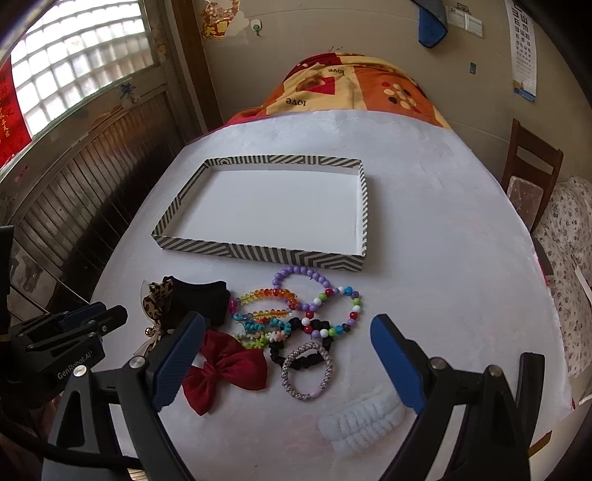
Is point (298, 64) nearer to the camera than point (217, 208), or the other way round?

Point (217, 208).

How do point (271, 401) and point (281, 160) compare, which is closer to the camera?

Point (271, 401).

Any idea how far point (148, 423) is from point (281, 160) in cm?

44.6 centimetres.

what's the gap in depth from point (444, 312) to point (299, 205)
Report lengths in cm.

13.7 centimetres.

